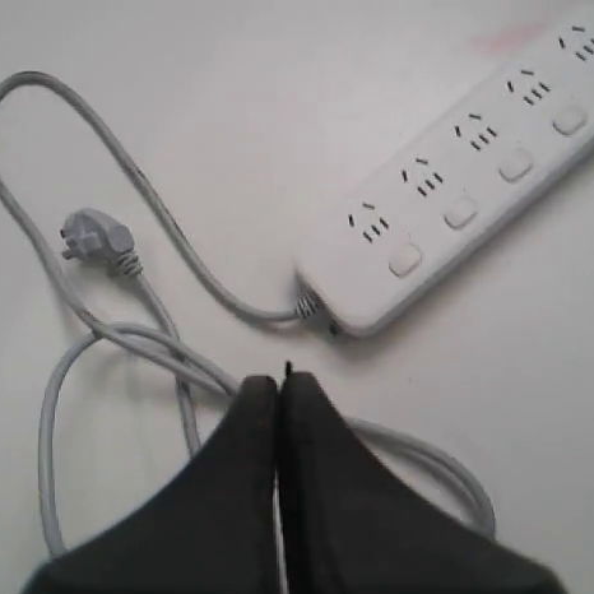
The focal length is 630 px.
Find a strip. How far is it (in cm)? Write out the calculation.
Pixel: (481, 166)
Edge pixels: (440, 118), (520, 212)
Size in pixels = √((520 - 440)² + (212 - 118)²) = 123 px
Actual size ≈ 7.4 cm
Distance from the camera = focal length · actual size / size in pixels = 630 · 7.4 / 123 = 37.9 cm
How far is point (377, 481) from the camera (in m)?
0.079
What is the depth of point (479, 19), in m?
0.439
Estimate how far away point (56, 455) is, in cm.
39.1
